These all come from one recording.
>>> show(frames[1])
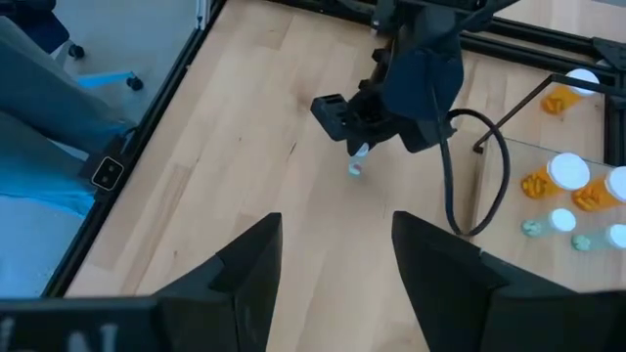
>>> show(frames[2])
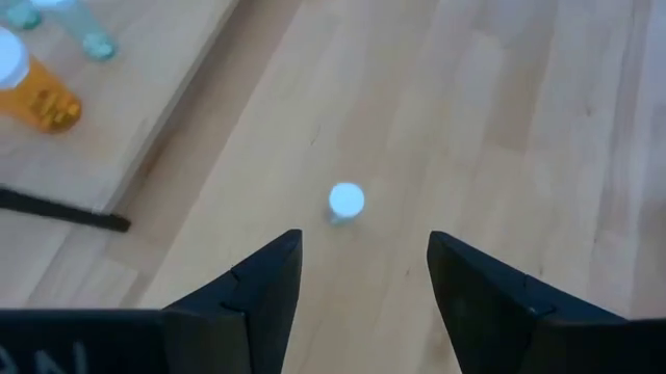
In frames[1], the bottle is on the right.
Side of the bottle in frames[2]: left.
